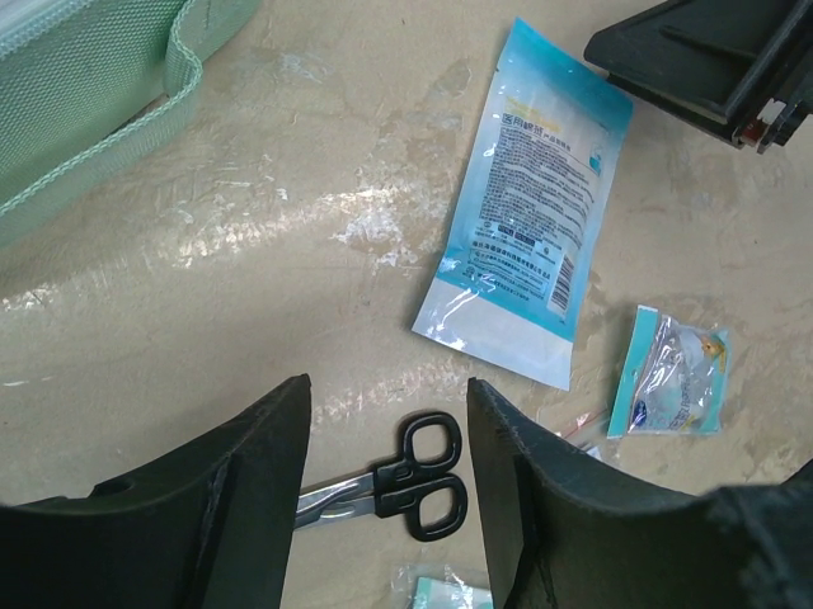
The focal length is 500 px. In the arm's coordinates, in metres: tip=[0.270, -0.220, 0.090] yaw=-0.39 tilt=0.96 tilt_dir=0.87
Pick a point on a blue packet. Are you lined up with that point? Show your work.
Blue packet: pixel (510, 284)
Spot straight below the gripper: (321, 372)
Error right in the picture ≈ 0.087 m
Error up in the picture ≈ 0.041 m
Picture right, in the arm's axes = (cos(yaw), sin(yaw)) = (cos(-0.39), sin(-0.39)) = (0.925, -0.380)
Picture up, in the arm's axes = (-sin(yaw), cos(yaw)) = (0.380, 0.925)
Move = error right × picture right + error up × picture up = 0.087 × (0.925, -0.380) + 0.041 × (0.380, 0.925) = (0.096, 0.005) m
Goal = tip + move = (0.270, -0.220) + (0.096, 0.005) = (0.366, -0.215) m
Distance to move = √(0.096² + 0.005²) = 0.096 m
Lined up (within 0.02 m)? 0.096 ≥ 0.02, so no
